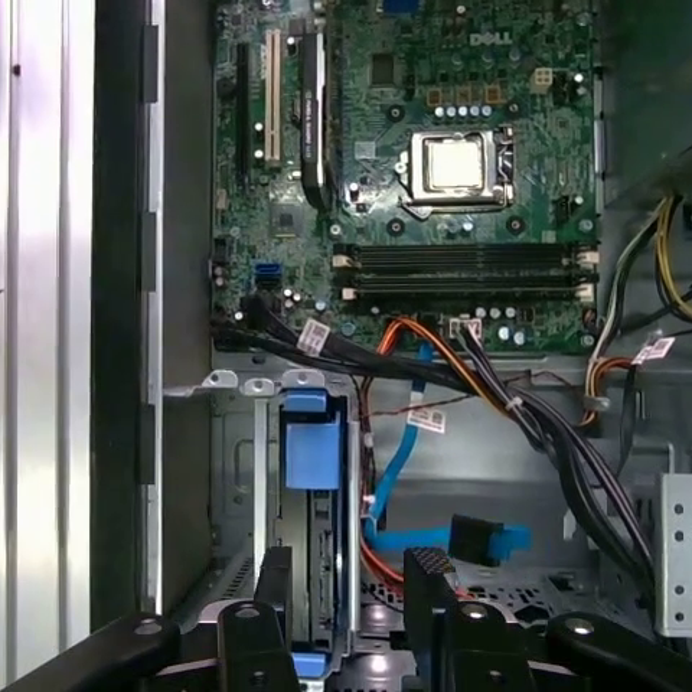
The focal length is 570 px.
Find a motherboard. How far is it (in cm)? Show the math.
Position in the image: (405, 143)
Edges: (214, 177), (596, 177)
Span in the image = 596 - 214 = 382 px
Real span ~ 24.7 cm
Depth = focal length * real span / span in the image = 570 * 24.7 / 382 = 36.9 cm
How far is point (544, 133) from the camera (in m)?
0.363
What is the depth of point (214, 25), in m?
0.385
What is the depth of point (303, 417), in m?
0.235
